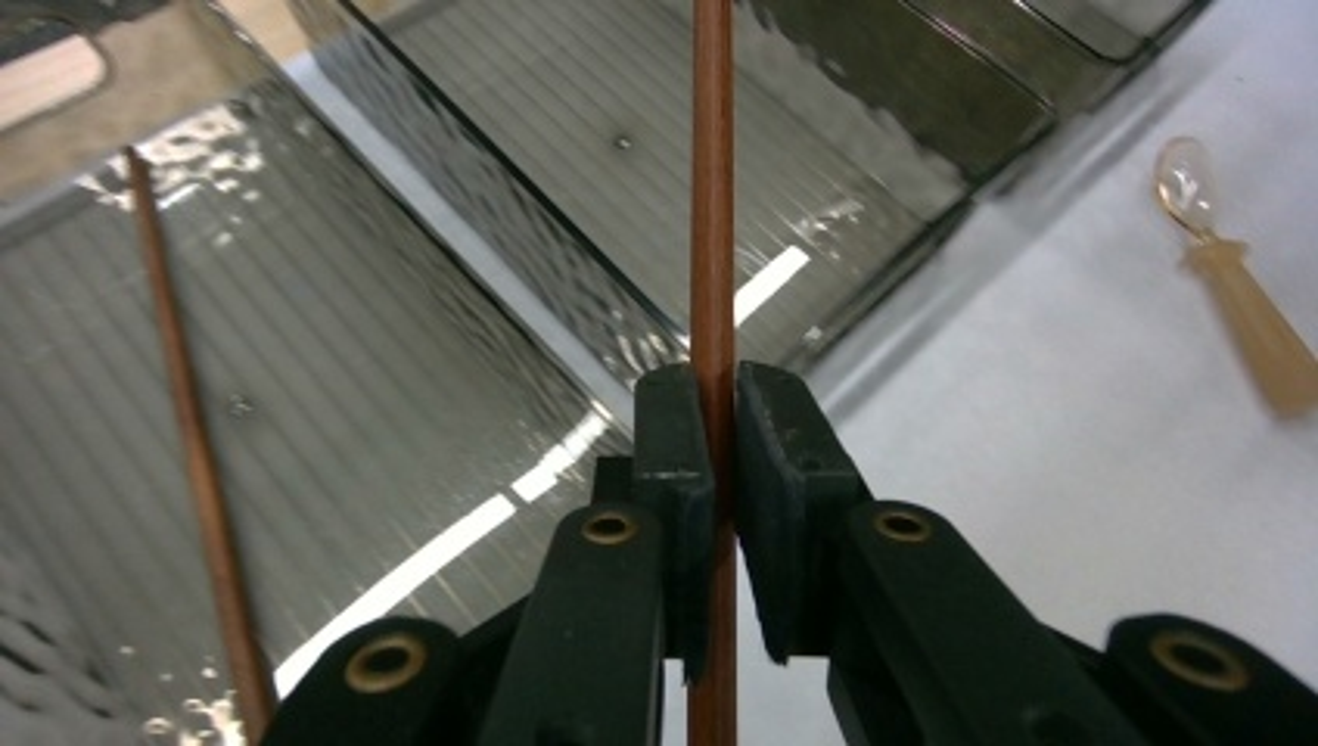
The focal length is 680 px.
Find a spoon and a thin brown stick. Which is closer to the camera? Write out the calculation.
Spoon: pixel (1279, 359), depth ≈ 26.5 cm
Thin brown stick: pixel (250, 669), depth ≈ 20.3 cm
Depths: 20.3 < 26.5
Closer: thin brown stick
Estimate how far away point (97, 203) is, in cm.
26.6
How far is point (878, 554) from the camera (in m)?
0.06
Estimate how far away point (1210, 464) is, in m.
0.26
